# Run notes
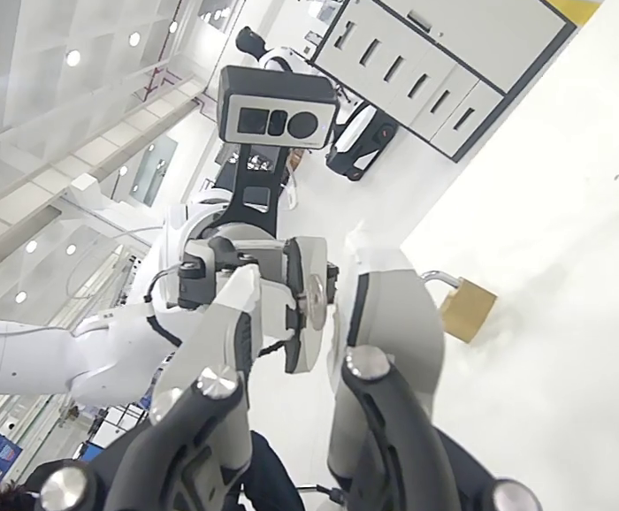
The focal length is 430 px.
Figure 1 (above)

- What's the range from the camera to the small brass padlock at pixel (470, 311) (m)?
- 0.337 m.
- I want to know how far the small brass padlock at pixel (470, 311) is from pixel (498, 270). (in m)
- 0.044 m.
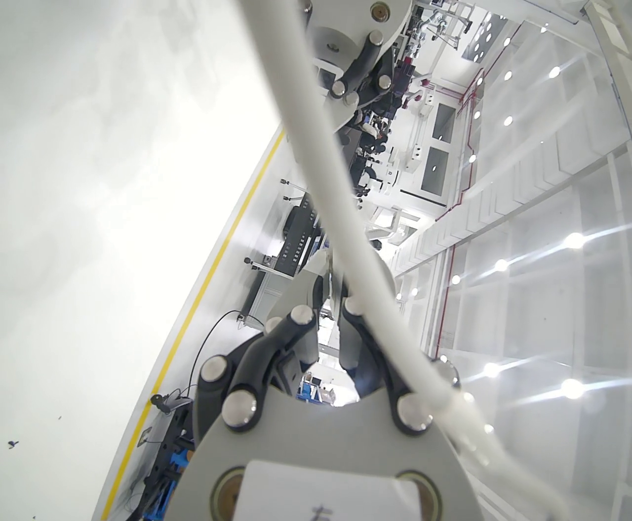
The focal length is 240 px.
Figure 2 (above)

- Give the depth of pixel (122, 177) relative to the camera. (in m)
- 0.233 m.
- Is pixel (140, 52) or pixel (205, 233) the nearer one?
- Pixel (140, 52).
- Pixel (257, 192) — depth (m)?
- 2.294 m.
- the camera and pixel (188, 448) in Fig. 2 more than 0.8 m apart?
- Yes.
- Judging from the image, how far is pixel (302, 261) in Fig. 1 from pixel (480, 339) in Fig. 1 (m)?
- 0.180 m.
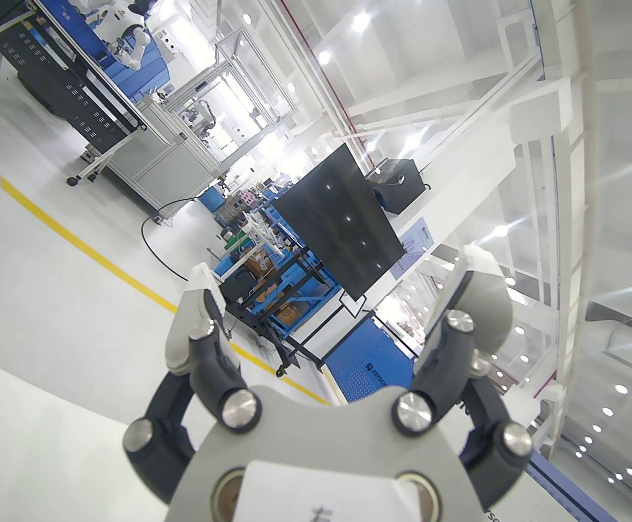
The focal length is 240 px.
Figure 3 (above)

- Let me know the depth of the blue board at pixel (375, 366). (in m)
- 3.031 m.
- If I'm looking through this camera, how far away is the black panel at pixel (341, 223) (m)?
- 2.209 m.
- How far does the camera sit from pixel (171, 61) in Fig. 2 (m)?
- 0.237 m.
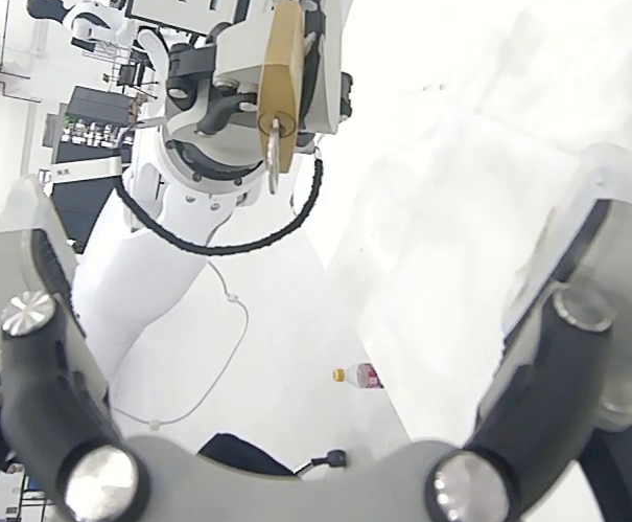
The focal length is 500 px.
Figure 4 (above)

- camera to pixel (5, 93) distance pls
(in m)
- 5.184 m.
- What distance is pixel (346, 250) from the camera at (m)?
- 0.534 m.
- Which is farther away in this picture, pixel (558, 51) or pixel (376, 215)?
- Pixel (376, 215).
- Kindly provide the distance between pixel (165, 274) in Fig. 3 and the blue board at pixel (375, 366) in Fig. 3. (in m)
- 2.610 m.
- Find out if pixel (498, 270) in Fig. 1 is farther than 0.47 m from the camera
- No.
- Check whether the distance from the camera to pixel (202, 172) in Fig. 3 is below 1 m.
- No.
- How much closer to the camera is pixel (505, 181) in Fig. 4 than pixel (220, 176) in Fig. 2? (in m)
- 0.070 m.
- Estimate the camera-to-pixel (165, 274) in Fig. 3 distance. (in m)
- 1.901 m.
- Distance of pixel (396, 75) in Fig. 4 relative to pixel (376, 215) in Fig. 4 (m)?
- 0.134 m.
